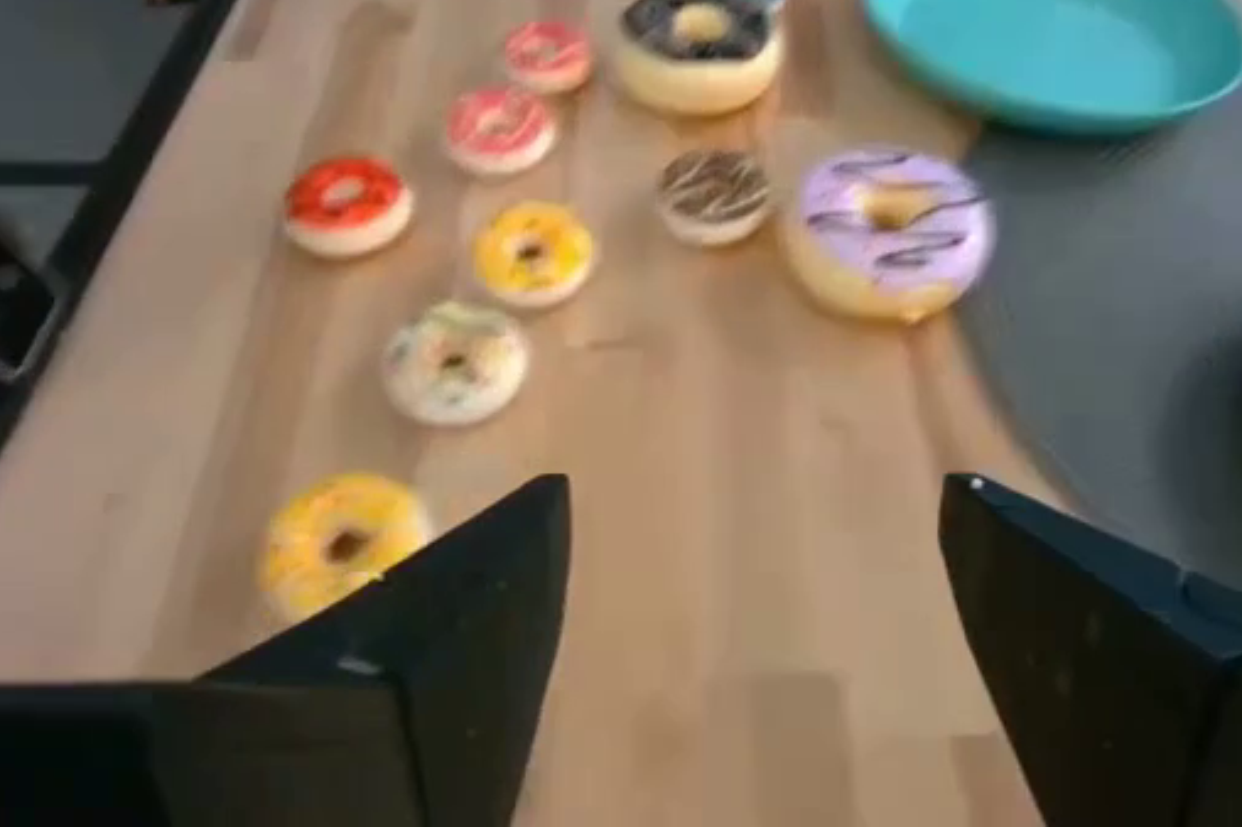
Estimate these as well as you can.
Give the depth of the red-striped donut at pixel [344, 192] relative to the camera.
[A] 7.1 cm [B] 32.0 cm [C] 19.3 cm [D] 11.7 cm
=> [B] 32.0 cm
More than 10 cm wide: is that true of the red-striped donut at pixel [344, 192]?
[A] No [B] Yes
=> [A] No
